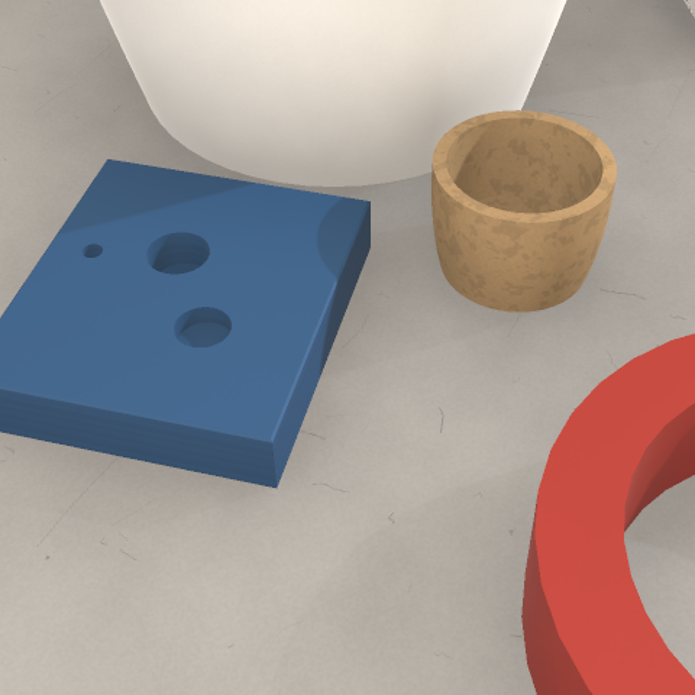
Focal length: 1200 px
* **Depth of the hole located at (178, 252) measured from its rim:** 0.009 m
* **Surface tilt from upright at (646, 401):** 90°
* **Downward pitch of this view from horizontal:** 46°
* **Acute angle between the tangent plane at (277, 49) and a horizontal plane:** 78°
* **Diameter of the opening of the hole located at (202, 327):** 0.011 m
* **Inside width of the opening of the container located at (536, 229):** 0.033 m
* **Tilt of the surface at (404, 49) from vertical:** 12°
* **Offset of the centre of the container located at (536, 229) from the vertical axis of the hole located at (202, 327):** 0.074 m
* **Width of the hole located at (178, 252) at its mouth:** 0.013 m
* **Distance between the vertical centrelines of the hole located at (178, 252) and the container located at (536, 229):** 0.074 m
